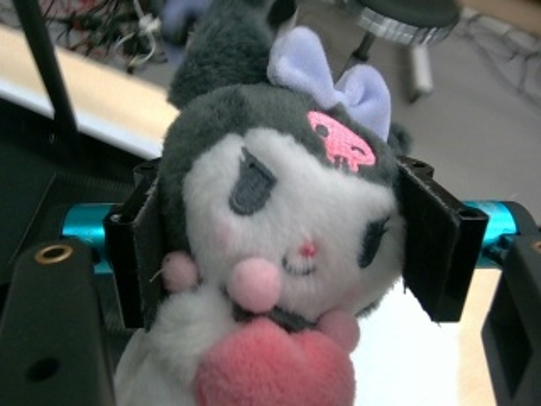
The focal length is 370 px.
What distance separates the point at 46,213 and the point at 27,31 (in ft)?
0.380

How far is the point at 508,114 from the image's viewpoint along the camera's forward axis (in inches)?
63.63

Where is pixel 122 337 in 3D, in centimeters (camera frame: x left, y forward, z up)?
(8.6, 20.8, -7.8)

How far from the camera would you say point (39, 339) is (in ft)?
0.167

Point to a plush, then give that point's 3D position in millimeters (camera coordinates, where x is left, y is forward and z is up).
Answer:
(281, 220), at (-2, 81, -4)

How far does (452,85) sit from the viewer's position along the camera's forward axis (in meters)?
1.625

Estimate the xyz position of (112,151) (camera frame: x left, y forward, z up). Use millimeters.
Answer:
(116, 264, 38)

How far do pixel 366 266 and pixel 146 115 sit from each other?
27.7cm

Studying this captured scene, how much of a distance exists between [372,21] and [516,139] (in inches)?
42.68

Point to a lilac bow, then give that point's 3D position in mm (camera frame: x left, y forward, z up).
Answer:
(305, 63), at (-9, 98, 37)

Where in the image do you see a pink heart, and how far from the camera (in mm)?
[276,369], 67 mm

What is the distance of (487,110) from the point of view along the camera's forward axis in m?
1.589

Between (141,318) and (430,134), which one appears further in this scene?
(430,134)

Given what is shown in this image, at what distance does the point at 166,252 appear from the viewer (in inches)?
3.50

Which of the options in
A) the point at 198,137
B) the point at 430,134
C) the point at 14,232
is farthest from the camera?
the point at 430,134

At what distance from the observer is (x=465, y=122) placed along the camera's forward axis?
1.508 meters

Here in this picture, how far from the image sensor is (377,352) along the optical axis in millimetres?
255

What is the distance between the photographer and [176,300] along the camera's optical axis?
8.2 centimetres

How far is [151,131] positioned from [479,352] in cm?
30.4

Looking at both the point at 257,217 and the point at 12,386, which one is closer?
the point at 12,386
